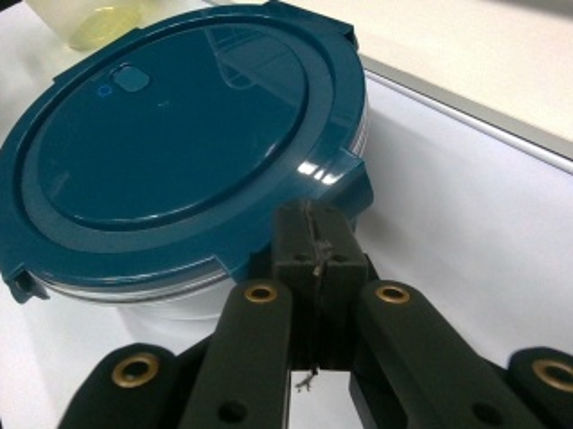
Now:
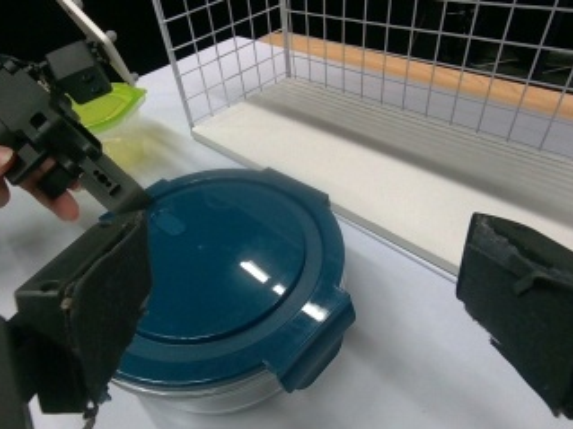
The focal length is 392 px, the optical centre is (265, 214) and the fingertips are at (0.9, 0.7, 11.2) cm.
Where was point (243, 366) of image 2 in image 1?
[194, 259]
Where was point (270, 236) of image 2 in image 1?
[261, 85]
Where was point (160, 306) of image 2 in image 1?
[97, 180]
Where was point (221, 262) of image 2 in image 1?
[187, 122]
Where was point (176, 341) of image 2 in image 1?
[118, 227]
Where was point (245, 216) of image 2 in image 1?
[231, 63]
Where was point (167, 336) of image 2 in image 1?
[105, 219]
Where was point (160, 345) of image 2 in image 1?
[98, 233]
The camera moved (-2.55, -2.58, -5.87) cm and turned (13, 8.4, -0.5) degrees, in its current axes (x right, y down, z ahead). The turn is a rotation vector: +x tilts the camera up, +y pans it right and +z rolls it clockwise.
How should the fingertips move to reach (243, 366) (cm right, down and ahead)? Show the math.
Match in image 1: (194, 259)
Lens distortion: small
With the camera's turn undone = (194, 259) rotated by (-13, -8.4, 0.5) degrees = (126, 356)
Disparity in x = 126 - 243 = -117 px
Pixels from centre = 126 - 265 = -139 px
Depth = (focal length * move right - pixels from centre * move ahead) / disparity = (392 * (-2.55) - (-139) * (-5.87)) / (-117) = (-999.6 - 815.93) / (-117) = -1815.53 / (-117) = 15.5 cm
Right of the camera = (x - centre x) * depth / focal length = (243 - 265) * 15.5 / 392 = -0.9 cm
Down from the camera = (y - centre y) * depth / focal length = (366 - 214) * 15.5 / 392 = 6.0 cm
From the fingertips = (right, down, depth) - fingertips = (-0.9, 6.0, 15.5) - (0.9, 0.7, 11.2) = (-1.8, 5.3, 4.3) cm
Would the fingertips close on that exact spot? no
